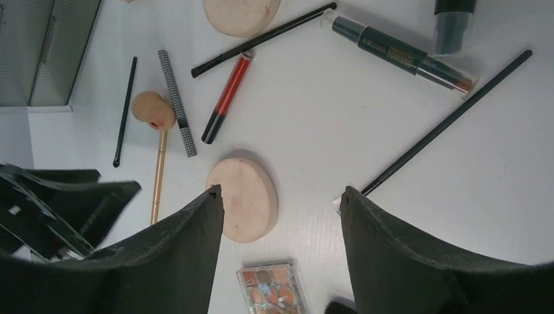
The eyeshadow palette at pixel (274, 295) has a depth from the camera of 32.8 centimetres.
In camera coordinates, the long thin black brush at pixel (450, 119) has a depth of 21.6 centimetres.
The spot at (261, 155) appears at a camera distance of 31.6 centimetres.
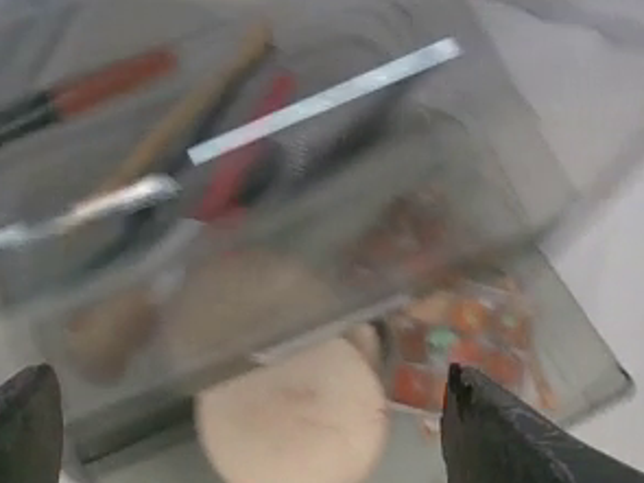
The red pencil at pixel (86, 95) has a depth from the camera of 45.3 centimetres.
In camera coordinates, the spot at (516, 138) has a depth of 47.8 centimetres.
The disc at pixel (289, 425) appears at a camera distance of 43.8 centimetres.
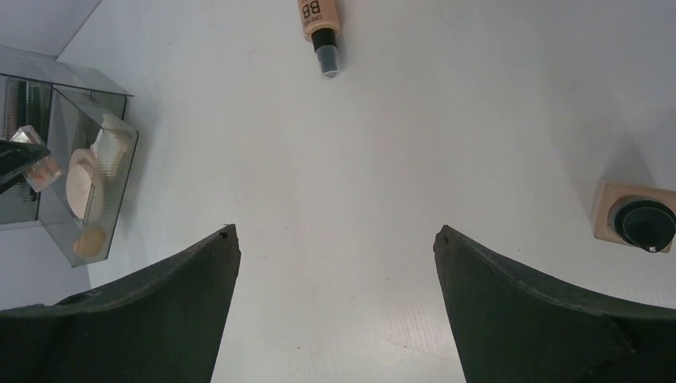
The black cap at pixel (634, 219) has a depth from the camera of 15.4 centimetres.
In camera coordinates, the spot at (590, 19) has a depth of 23.1 centimetres.
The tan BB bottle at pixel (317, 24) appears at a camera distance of 32.1 centimetres.
